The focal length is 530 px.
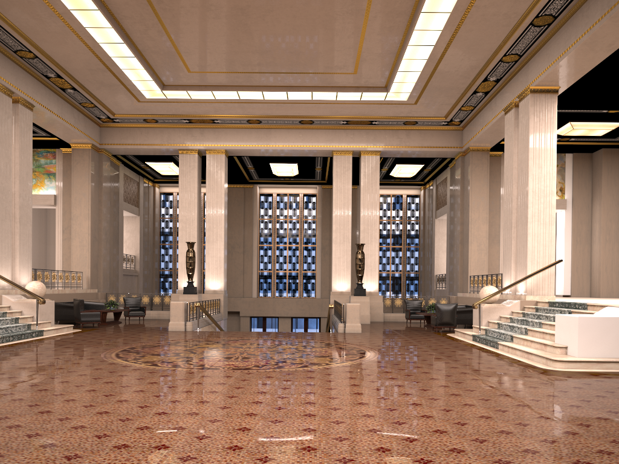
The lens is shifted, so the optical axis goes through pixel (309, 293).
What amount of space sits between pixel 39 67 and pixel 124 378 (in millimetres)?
11656

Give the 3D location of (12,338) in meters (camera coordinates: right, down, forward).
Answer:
(-6.44, 0.99, 11.54)

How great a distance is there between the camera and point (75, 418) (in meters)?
4.94

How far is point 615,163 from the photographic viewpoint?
19.1 meters

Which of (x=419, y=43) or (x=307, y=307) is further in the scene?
(x=307, y=307)

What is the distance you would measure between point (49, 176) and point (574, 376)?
1922cm

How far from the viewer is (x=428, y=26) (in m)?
12.3

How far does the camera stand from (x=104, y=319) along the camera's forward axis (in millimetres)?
16559

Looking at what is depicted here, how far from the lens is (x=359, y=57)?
46.9 ft

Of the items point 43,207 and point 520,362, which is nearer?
point 520,362

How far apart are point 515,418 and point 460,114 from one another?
1540cm

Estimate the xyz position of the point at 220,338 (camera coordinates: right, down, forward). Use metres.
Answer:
(-2.14, 1.09, 12.76)

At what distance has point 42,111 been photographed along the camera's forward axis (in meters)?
15.7

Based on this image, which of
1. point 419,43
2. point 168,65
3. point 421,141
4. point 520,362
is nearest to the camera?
point 520,362

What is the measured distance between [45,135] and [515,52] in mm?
15429

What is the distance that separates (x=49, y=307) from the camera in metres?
14.1

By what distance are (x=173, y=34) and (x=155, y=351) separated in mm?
8043

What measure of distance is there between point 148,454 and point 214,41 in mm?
12254

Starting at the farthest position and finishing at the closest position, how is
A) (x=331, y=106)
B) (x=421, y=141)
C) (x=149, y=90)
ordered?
(x=421, y=141) → (x=331, y=106) → (x=149, y=90)

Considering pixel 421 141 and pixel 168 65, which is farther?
pixel 421 141

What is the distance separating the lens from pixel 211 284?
19973 millimetres

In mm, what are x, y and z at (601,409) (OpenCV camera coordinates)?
(3038, 1215, 5535)

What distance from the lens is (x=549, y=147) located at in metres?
13.4
